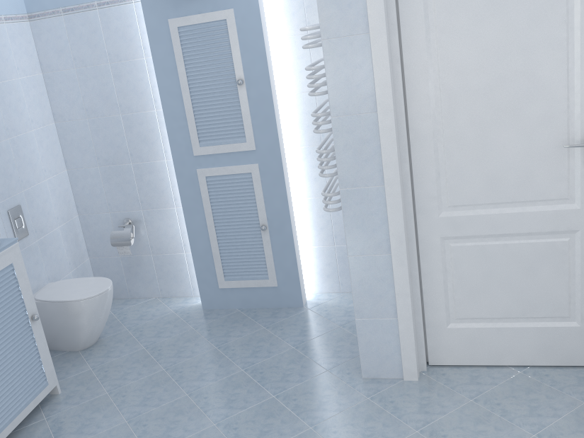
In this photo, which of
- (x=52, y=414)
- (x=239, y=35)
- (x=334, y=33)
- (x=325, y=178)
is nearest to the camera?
(x=334, y=33)

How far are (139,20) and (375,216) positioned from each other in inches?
80.3

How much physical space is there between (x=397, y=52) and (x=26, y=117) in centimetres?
246

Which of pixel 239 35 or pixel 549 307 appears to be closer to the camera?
pixel 549 307

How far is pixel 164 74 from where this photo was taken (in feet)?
12.2

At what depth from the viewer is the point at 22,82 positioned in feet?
12.8

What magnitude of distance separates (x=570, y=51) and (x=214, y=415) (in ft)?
7.47

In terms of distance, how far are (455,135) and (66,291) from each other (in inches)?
98.0

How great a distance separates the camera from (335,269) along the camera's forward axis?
4125 mm

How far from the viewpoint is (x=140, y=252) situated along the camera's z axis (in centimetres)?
441

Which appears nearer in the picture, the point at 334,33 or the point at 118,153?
the point at 334,33

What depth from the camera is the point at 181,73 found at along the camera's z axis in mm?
3687

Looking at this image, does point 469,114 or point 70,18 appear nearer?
point 469,114

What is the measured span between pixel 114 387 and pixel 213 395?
61cm

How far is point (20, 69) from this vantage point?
389cm

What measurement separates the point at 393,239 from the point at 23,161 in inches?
94.5

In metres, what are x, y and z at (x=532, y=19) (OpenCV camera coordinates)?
(0.98, -0.81, 2.59)

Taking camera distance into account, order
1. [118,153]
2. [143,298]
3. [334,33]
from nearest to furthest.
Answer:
[334,33], [118,153], [143,298]

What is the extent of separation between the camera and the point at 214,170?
3850 millimetres

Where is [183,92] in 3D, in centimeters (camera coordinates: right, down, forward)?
(-65, -76, 372)

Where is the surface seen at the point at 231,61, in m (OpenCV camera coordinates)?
(-0.35, -0.91, 3.61)

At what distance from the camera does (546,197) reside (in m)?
2.82

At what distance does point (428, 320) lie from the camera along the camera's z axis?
10.3 ft
